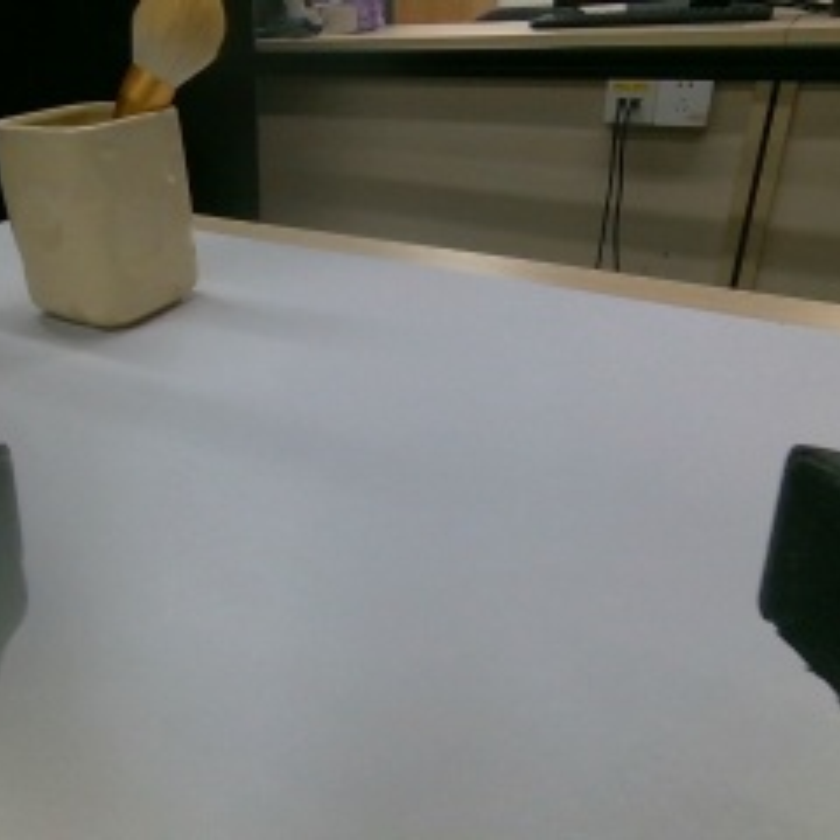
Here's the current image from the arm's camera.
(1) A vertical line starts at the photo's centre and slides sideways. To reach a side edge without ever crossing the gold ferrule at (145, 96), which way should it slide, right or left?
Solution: right
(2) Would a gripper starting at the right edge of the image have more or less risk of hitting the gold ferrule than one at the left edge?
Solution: less
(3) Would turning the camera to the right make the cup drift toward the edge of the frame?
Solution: yes
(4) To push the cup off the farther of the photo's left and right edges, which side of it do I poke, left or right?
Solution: left
